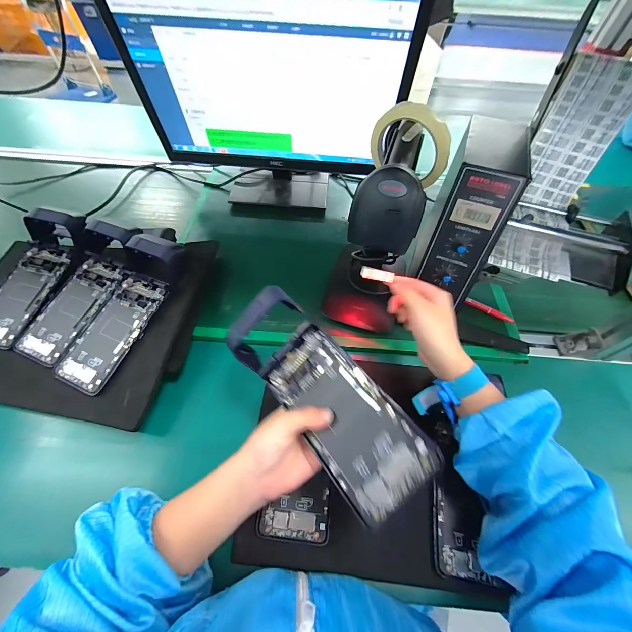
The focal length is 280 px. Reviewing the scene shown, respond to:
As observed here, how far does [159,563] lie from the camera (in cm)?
23.2

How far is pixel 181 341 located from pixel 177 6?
1.480ft

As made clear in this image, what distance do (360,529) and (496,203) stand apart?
1.312 feet

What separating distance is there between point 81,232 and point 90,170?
1.304ft

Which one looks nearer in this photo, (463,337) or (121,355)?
(121,355)

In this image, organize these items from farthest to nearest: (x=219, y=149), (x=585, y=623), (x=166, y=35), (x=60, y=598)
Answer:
(x=219, y=149)
(x=166, y=35)
(x=60, y=598)
(x=585, y=623)

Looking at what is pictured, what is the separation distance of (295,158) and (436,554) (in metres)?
0.636

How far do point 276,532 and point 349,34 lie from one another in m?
0.631

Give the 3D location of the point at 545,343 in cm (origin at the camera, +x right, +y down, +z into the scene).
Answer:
(38.6, 4.5, 47.8)

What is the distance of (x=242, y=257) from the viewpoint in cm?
50.3

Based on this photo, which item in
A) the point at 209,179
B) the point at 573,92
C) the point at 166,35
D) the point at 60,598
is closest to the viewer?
the point at 60,598

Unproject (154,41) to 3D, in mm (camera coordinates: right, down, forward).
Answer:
(-233, -397, 411)

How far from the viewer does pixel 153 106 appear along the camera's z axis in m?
0.488

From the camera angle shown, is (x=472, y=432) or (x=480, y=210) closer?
(x=472, y=432)

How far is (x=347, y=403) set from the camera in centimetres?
24.6

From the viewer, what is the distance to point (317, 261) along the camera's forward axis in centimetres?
50.0

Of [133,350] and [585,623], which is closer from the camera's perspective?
[585,623]

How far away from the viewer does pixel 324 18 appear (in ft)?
1.245

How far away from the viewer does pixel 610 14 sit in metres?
0.454

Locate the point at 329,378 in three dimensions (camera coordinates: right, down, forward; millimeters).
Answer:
(12, 58, 261)

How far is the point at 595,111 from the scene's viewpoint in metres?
0.325

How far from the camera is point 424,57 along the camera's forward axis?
42.40 inches

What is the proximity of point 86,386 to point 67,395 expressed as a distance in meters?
0.038
